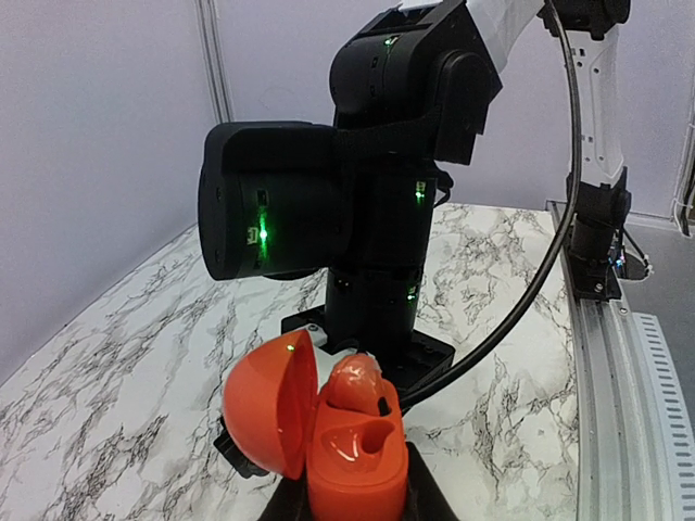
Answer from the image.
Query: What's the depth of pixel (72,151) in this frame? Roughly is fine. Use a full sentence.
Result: Relative to the camera, pixel (72,151) sits at a depth of 48 cm.
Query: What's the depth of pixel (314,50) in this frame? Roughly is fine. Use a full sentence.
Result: Relative to the camera, pixel (314,50) sits at a depth of 66 cm.
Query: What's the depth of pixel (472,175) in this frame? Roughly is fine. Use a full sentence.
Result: Relative to the camera, pixel (472,175) sits at a depth of 69 cm.
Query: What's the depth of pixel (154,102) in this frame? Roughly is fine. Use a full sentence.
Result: Relative to the camera, pixel (154,102) sits at a depth of 62 cm.
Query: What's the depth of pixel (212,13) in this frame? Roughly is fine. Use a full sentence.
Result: Relative to the camera, pixel (212,13) sits at a depth of 67 cm.
